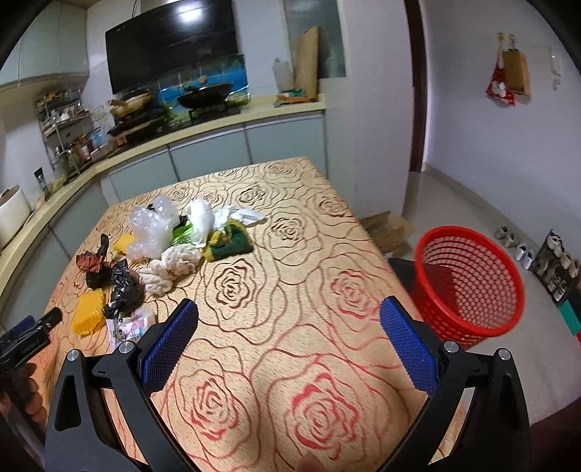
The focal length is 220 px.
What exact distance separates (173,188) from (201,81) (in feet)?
2.623

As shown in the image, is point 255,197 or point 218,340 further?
point 255,197

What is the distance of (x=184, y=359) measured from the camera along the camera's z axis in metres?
0.189

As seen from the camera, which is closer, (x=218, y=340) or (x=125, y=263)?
(x=218, y=340)

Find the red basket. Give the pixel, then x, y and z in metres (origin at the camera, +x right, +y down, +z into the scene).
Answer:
(468, 286), at (0.342, 0.092, 0.316)

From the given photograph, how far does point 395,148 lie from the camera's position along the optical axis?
83.7cm

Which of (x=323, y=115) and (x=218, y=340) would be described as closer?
(x=218, y=340)

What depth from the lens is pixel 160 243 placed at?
297 millimetres

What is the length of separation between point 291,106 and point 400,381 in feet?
3.390

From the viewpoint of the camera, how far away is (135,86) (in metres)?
0.910

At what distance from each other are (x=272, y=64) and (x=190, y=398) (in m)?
1.629

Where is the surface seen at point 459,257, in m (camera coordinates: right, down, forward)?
(0.308, 0.034, 0.316)

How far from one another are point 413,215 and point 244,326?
1549 mm

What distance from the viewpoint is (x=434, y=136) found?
169.0 cm

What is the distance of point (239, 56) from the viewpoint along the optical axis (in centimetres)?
105.5

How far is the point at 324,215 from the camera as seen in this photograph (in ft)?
1.175

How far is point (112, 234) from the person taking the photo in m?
0.410

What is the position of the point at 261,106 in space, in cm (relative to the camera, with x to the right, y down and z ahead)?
(-13.8, -67.8, 100.2)
